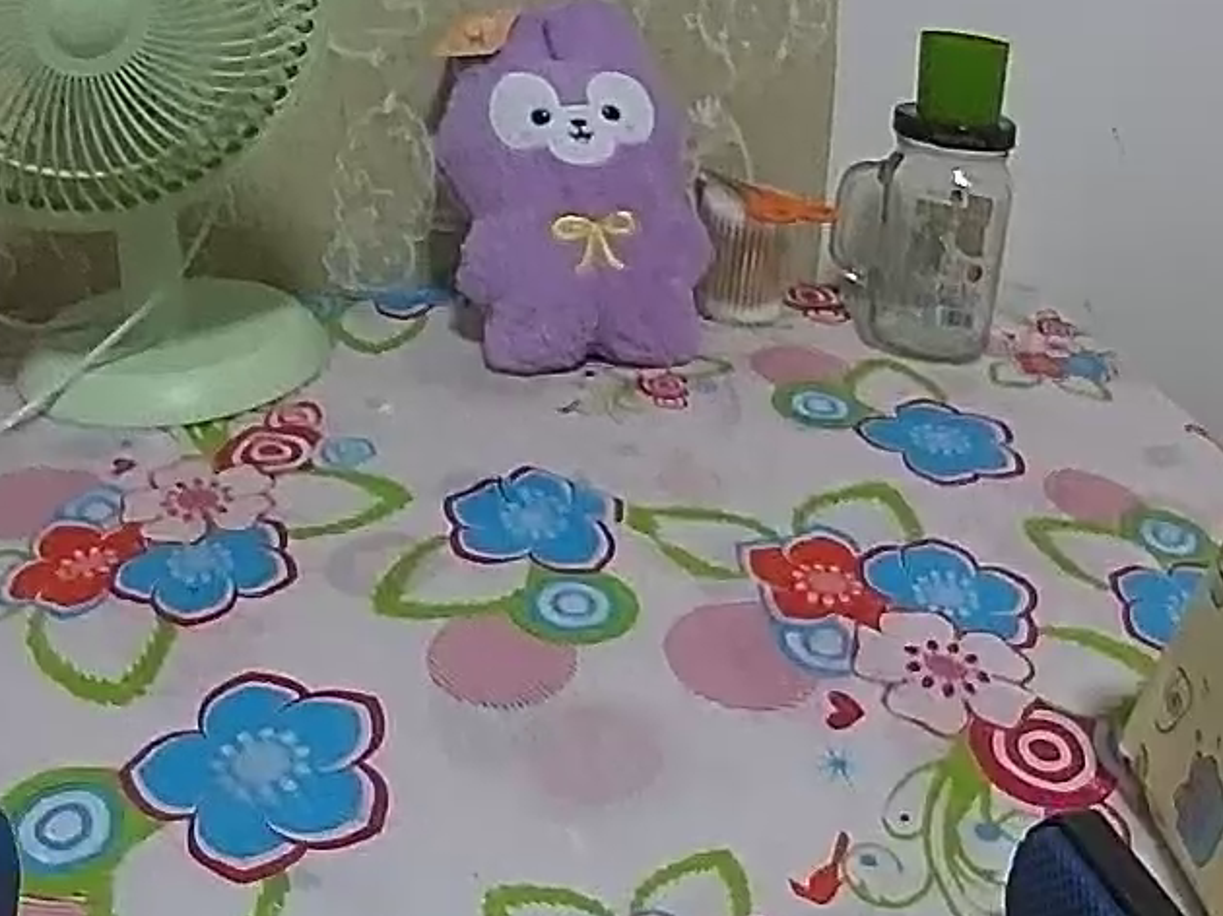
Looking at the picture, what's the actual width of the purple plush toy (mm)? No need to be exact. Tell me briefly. Somewhere near 126 mm.
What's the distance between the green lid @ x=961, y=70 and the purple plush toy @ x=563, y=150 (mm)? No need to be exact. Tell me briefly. Looks like 226 mm.
